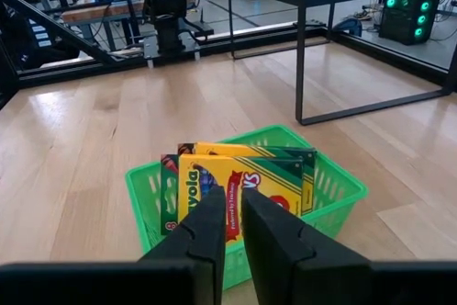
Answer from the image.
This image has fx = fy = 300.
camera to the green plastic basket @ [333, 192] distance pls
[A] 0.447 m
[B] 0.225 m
[B] 0.225 m

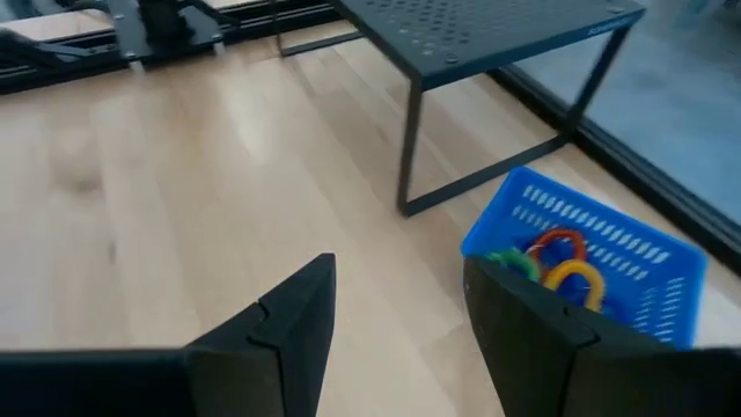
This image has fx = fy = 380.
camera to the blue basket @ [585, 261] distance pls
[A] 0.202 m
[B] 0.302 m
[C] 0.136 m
[B] 0.302 m

